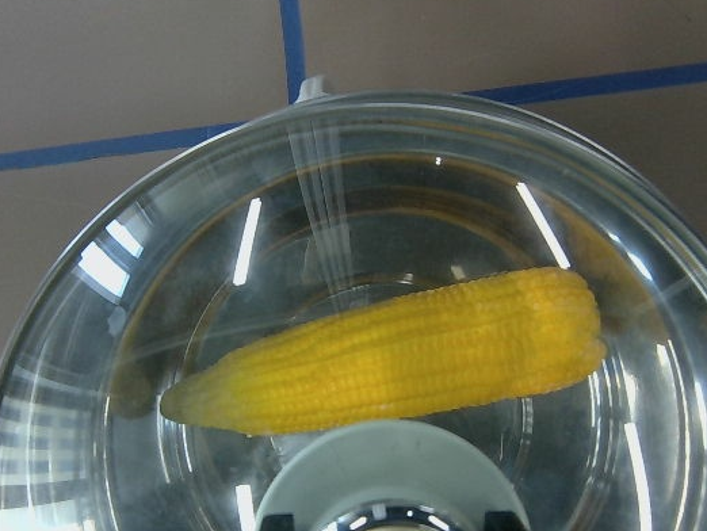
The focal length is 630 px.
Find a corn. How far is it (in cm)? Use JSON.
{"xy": [511, 335], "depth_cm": 23.3}
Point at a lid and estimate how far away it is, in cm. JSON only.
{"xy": [336, 203], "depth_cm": 24.6}
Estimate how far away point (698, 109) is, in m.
0.323
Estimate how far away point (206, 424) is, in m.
0.256
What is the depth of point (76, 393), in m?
0.226
